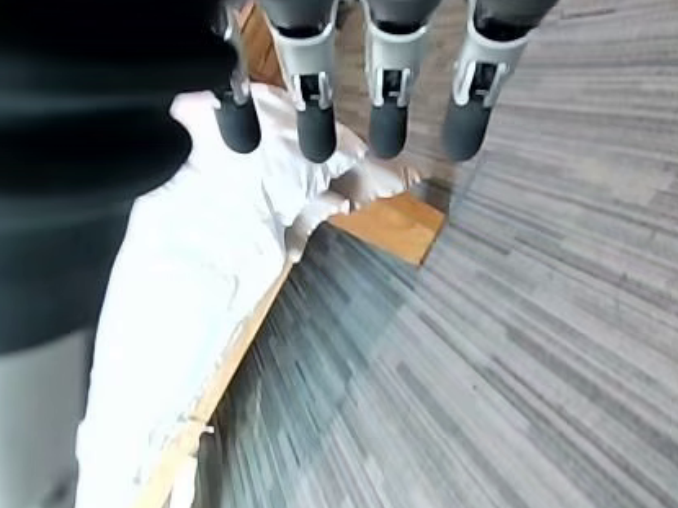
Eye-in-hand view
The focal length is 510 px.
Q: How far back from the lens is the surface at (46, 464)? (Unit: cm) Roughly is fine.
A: 10 cm
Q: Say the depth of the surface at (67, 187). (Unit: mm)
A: 67 mm
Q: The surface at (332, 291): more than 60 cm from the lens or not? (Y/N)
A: Y
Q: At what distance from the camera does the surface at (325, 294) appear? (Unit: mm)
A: 1317 mm
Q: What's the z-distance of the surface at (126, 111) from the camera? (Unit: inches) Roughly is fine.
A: 3 in
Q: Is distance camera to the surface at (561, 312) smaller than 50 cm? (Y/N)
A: N
